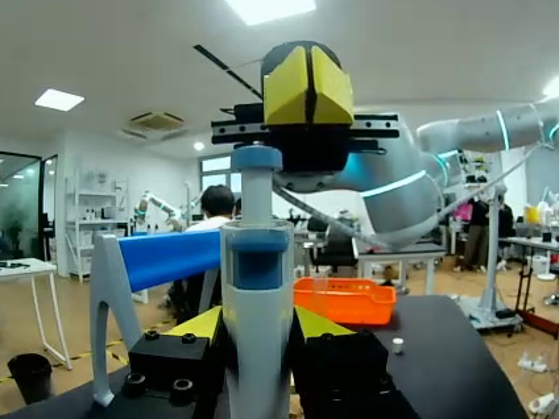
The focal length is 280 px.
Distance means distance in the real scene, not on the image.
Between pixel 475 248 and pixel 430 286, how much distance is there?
300.3 centimetres

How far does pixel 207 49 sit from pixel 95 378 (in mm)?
2766

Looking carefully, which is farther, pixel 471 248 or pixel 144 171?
pixel 144 171

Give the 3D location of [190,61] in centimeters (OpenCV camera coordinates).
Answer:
(-89.6, -154.2, 250.2)

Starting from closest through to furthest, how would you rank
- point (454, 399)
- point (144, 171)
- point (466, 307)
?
point (454, 399) < point (466, 307) < point (144, 171)

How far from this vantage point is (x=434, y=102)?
138.20 inches

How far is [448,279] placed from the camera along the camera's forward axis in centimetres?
346.6

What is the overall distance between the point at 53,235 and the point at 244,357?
20.173 ft

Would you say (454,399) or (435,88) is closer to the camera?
(454,399)

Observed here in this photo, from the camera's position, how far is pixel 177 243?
1.263ft

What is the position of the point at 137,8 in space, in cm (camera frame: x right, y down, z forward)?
(-107.7, -159.1, 156.5)

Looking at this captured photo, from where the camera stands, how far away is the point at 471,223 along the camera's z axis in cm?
403.6

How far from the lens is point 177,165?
19.581ft

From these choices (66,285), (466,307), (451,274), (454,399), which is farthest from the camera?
(451,274)

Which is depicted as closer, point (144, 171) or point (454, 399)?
point (454, 399)

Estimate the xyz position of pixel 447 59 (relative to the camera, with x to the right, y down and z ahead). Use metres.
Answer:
(1.935, -1.651, 2.403)

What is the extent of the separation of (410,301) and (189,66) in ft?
9.54

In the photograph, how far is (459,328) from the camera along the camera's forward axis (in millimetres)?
546

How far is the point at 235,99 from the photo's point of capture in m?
3.61

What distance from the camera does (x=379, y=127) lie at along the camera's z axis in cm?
18.3

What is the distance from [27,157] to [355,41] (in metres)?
6.07

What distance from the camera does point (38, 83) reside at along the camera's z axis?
7.053 ft

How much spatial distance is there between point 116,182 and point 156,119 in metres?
1.54
